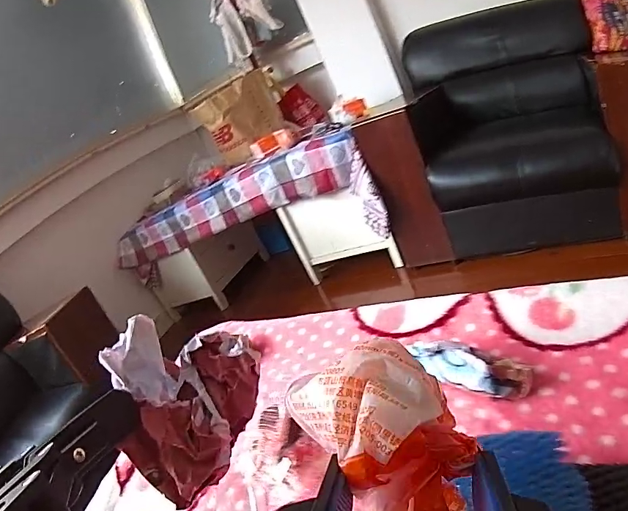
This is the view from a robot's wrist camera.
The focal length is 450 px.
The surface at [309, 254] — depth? Roughly 176 cm.
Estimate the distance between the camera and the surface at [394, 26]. Roughly 179 cm.
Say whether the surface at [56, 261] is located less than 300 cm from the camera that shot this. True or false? True.
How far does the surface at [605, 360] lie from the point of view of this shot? Roughly 23 cm.
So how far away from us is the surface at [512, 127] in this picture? Roughly 133 cm.
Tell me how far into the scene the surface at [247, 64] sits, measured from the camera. Roughly 198 cm.
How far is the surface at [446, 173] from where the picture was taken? Roughly 127 cm.
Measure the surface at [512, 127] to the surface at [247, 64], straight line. Roughly 124 cm.
